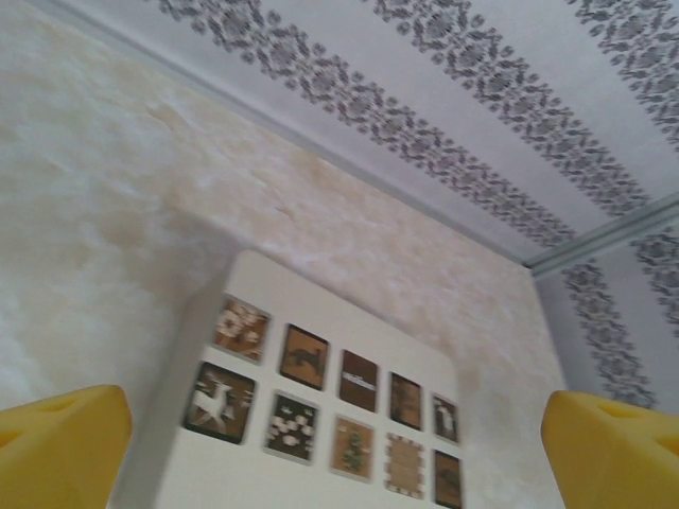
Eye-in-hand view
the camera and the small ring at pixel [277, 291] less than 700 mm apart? I'd need a view that shows the small ring, and this one doesn't.
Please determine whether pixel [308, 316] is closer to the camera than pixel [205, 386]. no
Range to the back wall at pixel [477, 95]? 542 mm.
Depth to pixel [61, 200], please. About 317 mm from the camera.
